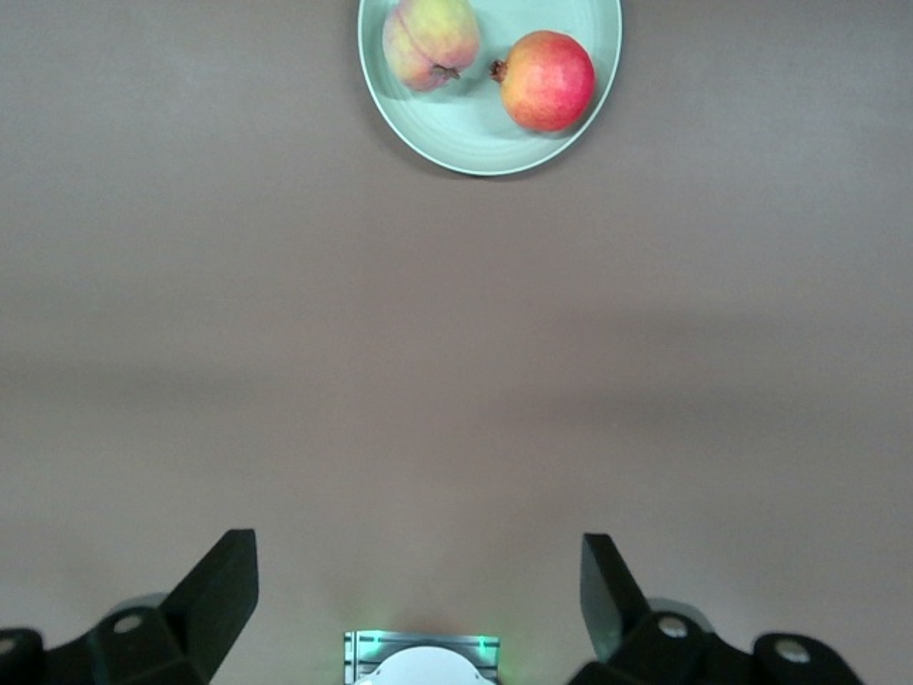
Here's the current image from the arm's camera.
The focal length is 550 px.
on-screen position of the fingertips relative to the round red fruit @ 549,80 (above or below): below
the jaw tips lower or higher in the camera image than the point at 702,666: higher
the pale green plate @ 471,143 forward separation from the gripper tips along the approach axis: 37.1 cm
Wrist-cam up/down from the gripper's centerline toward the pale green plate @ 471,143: up
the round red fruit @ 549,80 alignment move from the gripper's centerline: 8.4 cm right and 23.4 cm up
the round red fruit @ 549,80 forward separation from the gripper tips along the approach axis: 29.5 cm
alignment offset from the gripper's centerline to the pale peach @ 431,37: 0.9 cm left and 26.8 cm up
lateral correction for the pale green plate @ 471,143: right
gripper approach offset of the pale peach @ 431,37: 30.0 cm
